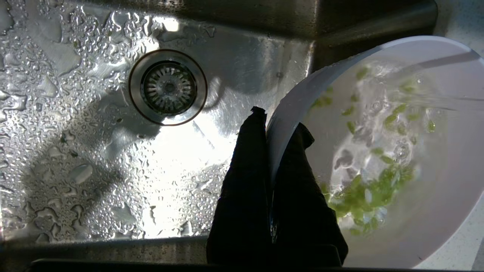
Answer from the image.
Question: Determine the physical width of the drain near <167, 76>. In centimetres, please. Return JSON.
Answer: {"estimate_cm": 11.9}

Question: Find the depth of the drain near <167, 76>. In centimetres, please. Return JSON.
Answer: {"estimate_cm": 39.0}

